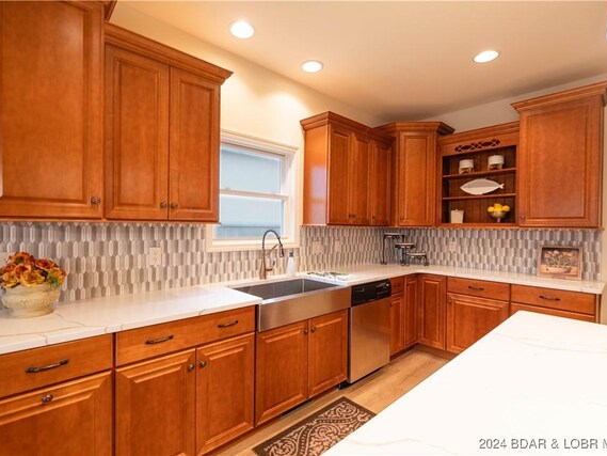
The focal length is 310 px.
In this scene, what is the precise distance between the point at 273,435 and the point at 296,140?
94.9 inches

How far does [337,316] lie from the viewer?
2539 millimetres

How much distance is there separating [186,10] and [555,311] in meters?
3.57

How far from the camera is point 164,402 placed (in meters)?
1.57

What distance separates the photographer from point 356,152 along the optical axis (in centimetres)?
319

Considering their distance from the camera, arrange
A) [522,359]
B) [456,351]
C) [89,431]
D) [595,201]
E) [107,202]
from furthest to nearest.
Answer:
[456,351] > [595,201] > [107,202] > [89,431] > [522,359]

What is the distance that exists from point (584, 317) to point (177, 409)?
9.84 ft

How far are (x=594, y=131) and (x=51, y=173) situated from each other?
3827 mm

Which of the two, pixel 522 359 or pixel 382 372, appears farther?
pixel 382 372

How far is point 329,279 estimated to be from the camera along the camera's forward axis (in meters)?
2.71

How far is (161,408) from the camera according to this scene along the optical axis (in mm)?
1558

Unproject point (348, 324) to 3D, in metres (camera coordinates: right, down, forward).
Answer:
(0.37, 0.80, 2.63)

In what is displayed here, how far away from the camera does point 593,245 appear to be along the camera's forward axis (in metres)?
2.95

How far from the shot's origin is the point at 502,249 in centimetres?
349

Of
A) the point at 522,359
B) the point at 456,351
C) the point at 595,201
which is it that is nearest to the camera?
the point at 522,359

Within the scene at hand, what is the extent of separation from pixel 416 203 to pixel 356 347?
1.79 m

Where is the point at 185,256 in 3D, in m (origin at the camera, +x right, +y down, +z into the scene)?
(-0.86, 0.21, 2.24)

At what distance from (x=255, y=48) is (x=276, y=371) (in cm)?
239

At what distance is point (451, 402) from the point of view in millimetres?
824

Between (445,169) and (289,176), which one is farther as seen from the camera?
(445,169)

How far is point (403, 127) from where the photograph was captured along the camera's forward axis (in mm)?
3585

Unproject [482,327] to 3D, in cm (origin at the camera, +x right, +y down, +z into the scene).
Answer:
(169, 94, 306)
